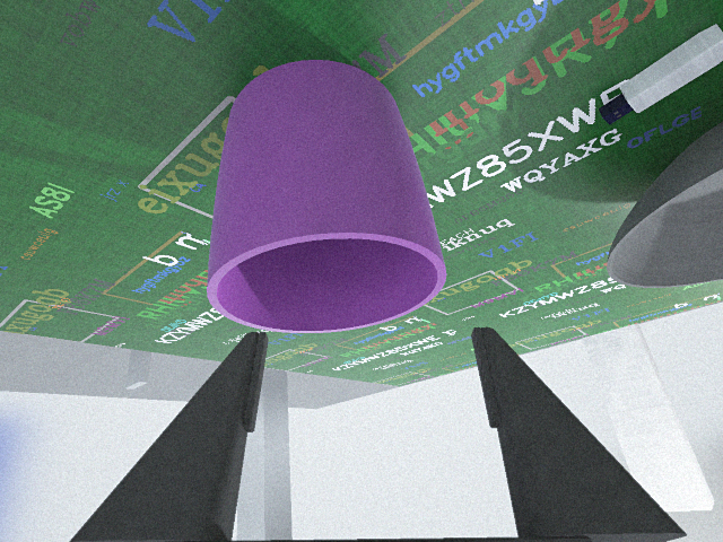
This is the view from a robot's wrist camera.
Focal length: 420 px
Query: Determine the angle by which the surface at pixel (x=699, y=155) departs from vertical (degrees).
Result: about 46°
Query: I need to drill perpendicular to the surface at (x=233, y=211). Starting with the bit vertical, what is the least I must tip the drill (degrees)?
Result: about 89°
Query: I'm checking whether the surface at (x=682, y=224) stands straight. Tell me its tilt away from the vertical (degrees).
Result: about 52°
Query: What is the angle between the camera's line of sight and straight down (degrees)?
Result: about 64°
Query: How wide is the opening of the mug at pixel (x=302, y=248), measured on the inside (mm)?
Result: about 88 millimeters
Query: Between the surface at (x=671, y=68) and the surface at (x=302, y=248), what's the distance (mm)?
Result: about 190 millimeters
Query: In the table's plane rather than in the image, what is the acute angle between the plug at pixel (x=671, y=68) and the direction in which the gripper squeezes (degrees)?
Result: about 49°
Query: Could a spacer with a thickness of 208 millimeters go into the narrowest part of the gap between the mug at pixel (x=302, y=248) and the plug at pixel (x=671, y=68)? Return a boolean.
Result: false
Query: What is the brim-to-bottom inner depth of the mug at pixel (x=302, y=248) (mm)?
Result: about 79 millimeters
